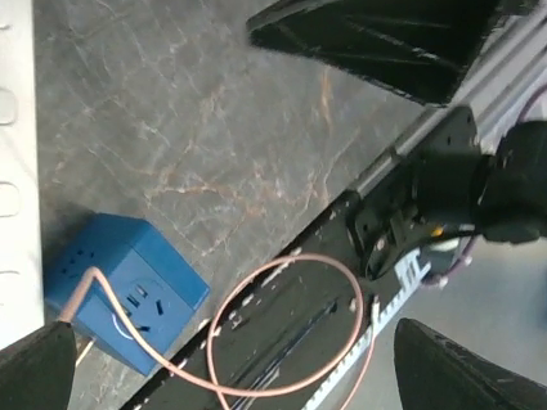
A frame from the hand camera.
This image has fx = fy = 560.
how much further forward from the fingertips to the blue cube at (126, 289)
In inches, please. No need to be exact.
3 in
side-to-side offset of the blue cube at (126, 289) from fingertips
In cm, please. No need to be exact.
Left: 5 cm
